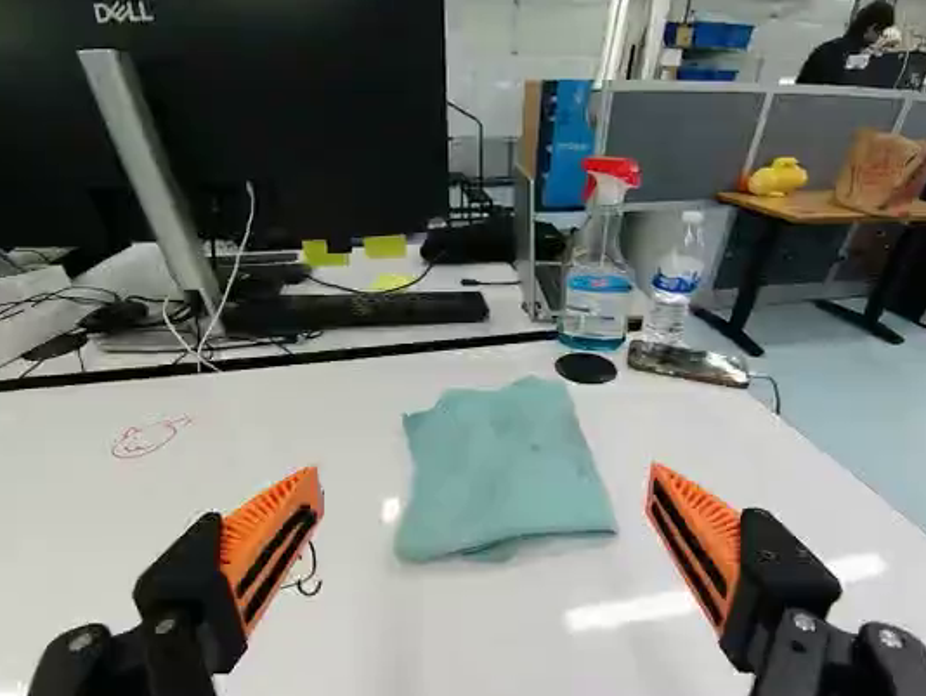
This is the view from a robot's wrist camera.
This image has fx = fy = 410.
The red scribble would end up on which side, right or left, if the picture were turned through 360°? left
Suppose a tracker confused the two and placed the red scribble at the spray bottle at (599, 266)'s location. In the image, is its error toward the left or right? right
